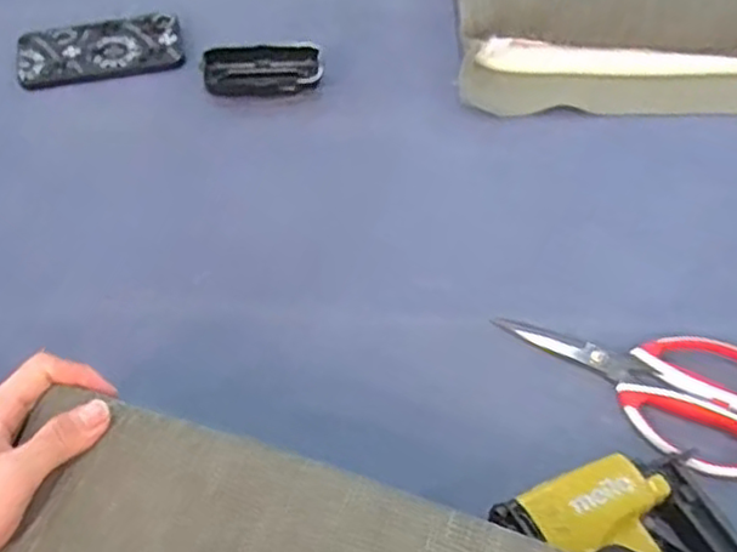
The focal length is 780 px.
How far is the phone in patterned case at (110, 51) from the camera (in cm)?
75.8
